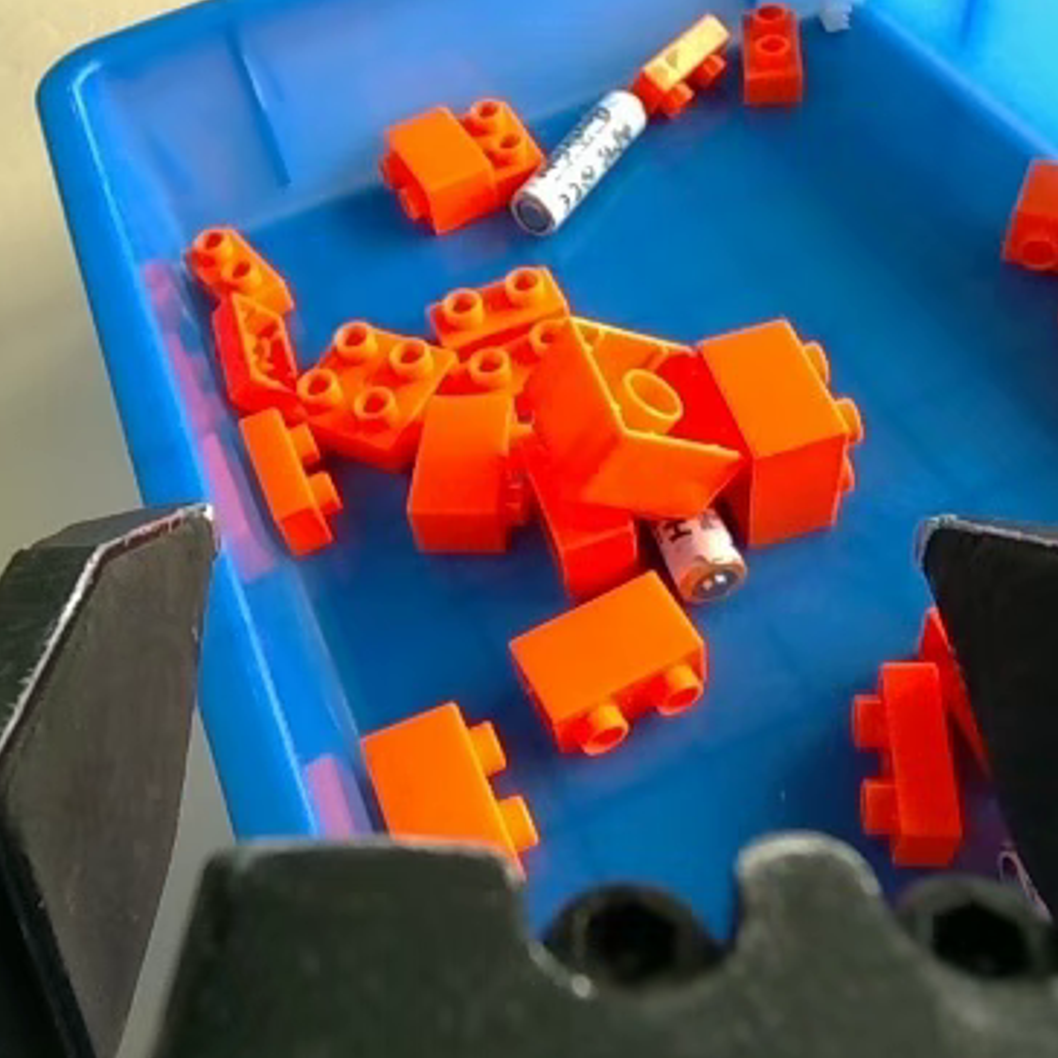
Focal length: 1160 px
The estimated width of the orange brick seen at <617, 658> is 0.8 inches.
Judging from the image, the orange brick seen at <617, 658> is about 1.2 inches long.
